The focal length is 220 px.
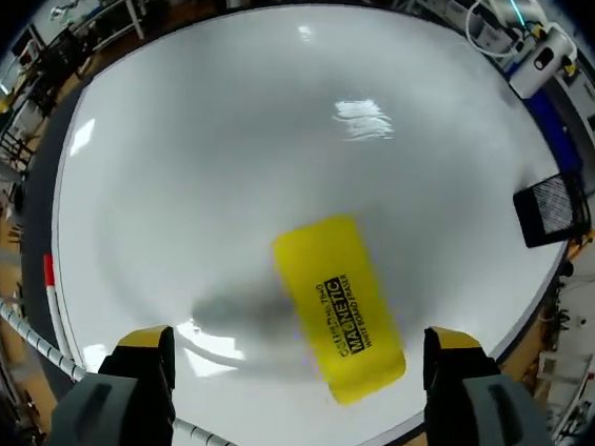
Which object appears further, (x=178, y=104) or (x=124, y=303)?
(x=178, y=104)

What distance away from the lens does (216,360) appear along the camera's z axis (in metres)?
0.121

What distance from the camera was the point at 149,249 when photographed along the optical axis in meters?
0.137

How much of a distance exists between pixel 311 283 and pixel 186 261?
0.086 meters

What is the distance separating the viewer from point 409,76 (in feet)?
0.670

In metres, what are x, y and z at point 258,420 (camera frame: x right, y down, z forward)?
(-0.028, 0.140, 0.109)

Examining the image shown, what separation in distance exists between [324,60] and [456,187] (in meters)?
0.191

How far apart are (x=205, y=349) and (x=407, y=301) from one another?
14.4 cm

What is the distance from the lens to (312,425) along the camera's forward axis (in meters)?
0.110

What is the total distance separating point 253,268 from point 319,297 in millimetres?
49

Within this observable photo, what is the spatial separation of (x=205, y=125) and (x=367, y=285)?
174mm

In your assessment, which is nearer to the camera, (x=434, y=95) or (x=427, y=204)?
(x=427, y=204)

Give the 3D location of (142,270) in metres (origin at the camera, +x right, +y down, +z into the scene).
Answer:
(-0.115, 0.034, 0.133)

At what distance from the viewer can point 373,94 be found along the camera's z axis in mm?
187

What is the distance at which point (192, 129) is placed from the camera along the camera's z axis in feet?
0.541

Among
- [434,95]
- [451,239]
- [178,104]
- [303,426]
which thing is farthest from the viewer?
[434,95]

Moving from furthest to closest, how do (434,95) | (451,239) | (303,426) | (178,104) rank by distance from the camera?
1. (434,95)
2. (178,104)
3. (451,239)
4. (303,426)

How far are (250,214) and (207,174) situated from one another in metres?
0.047

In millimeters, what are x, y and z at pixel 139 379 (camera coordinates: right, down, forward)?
(-50, 48, 43)

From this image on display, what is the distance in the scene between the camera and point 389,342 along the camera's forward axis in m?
0.106

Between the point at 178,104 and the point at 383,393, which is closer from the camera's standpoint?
the point at 383,393

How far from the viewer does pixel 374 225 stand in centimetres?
15.1

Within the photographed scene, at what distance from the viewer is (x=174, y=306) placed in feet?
0.421
